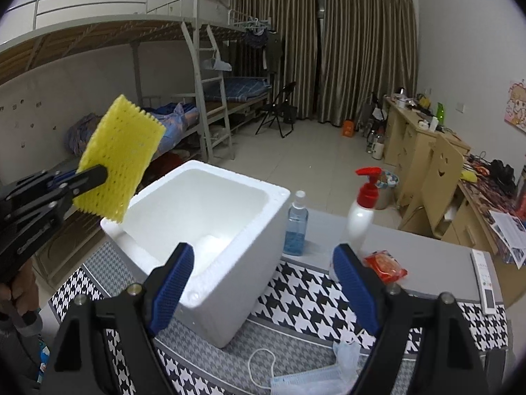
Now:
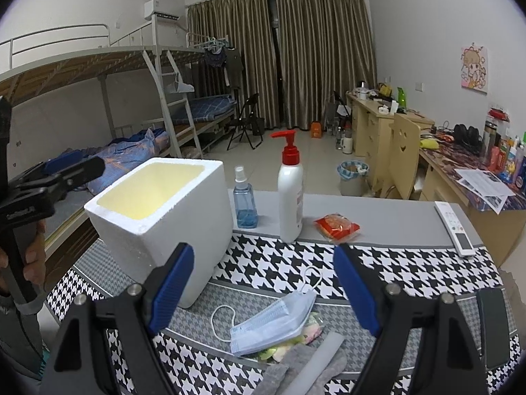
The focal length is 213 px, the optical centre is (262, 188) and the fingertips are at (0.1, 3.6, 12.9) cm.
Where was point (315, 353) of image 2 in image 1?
out of view
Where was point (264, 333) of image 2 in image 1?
[311, 390]
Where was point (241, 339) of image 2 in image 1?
[283, 392]
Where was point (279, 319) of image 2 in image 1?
[330, 380]
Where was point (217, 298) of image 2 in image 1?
[256, 339]
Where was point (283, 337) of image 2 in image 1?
out of view
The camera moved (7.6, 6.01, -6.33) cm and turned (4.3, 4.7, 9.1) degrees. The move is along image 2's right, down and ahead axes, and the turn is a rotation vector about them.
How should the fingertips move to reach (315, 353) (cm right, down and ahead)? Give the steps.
Same point in image 1: out of view, so can't triangulate
Estimated depth ≈ 18.9 cm
Right of the camera ≈ 6.2 cm
Down from the camera ≈ 19.3 cm
Offset = (right, down, depth) − fingertips = (6.2, 19.3, 18.9) − (0.1, 3.6, 12.9) = (6.1, 15.7, 6.0) cm
Between the fingers? no
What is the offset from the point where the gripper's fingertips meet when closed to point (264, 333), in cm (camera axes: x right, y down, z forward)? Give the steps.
Same point in image 1: (311, 390)
Lens distortion: too large to triangulate
Estimated depth ≈ 20.2 cm
Right of the camera ≈ 0.2 cm
Down from the camera ≈ 16.4 cm
Offset = (right, down, depth) − fingertips = (0.2, 16.4, 20.2) − (0.1, 3.6, 12.9) = (0.1, 12.8, 7.3) cm
Between the fingers? no
